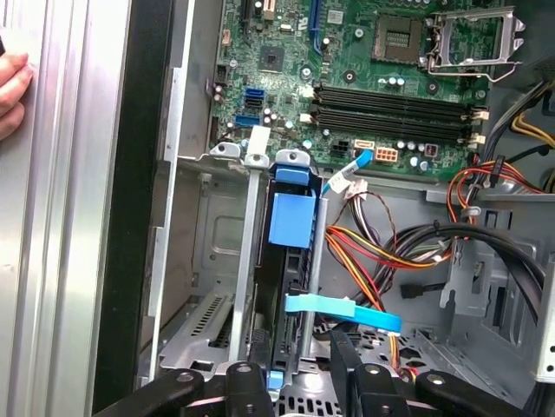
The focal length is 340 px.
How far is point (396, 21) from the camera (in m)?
0.305
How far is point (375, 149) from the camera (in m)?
0.304
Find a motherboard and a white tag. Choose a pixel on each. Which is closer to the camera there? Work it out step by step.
Motherboard: pixel (328, 73), depth ≈ 31.0 cm
White tag: pixel (261, 134), depth ≈ 25.6 cm
Comparison: 25.6 < 31.0
Answer: white tag
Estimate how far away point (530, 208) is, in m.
0.237
